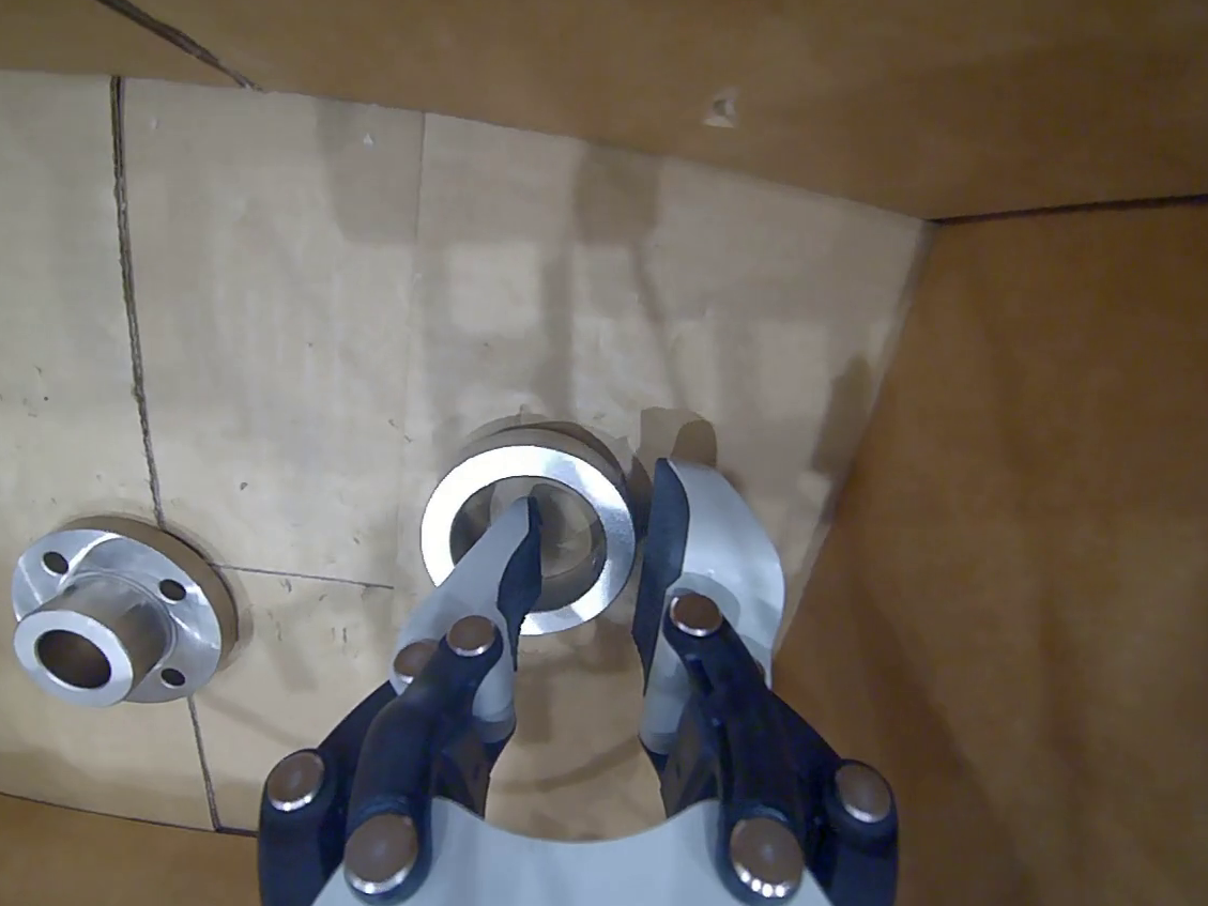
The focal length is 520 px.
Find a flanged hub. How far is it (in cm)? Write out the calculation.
Location: (120, 616)
Edge pixels: (122, 518), (127, 702)
Size in pixels = sqrt((127 - 122)^2 + (702 - 518)^2) = 184 px
Real size ≈ 4.7 cm
Depth = focal length * real size / size in pixels = 520 * 4.7 / 184 = 13.3 cm
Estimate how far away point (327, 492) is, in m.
0.129
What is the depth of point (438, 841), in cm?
6.1
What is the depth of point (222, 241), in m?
0.106
